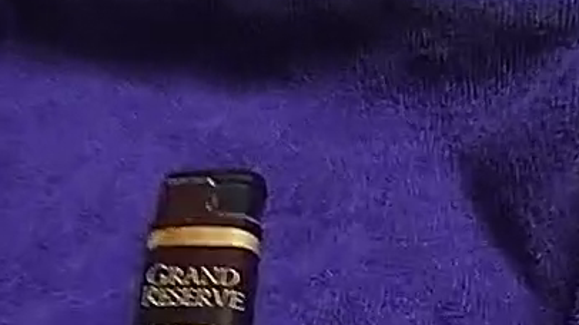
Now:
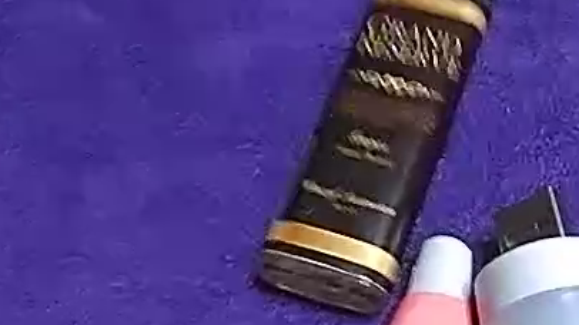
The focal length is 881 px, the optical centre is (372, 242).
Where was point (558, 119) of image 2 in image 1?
[349, 315]
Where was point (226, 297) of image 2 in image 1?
out of view
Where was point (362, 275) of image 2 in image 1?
out of view
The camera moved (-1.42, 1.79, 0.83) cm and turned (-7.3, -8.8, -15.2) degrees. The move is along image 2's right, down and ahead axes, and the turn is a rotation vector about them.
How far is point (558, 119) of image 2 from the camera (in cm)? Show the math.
Match in image 1: (349, 315)
Lens distortion: small
Corrected for the turn = (349, 315) rotated by (7.3, 8.8, 15.2) degrees = (480, 213)
Disparity in y = 213 - 119 = 94 px
Pixels from centre = 213 - 242 = -29 px
Depth = (focal length · move down - pixels from centre · move ahead) / disparity = (881 · 1.79 - (-29) · 0.83) / 94 = (1576.99 - (-24.07)) / 94 = 1601.06 / 94 = 17.0 cm
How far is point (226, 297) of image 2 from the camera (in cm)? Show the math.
Match in image 1: out of view, so can't triangulate
Estimated depth ≈ 15.1 cm
